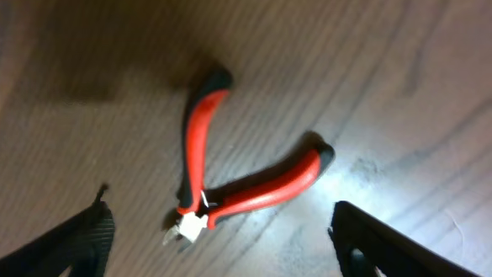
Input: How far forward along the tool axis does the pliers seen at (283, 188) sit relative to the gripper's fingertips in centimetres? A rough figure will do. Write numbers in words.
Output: Five centimetres.
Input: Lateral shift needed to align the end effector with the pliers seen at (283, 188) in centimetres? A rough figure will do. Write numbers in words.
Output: Three centimetres right.
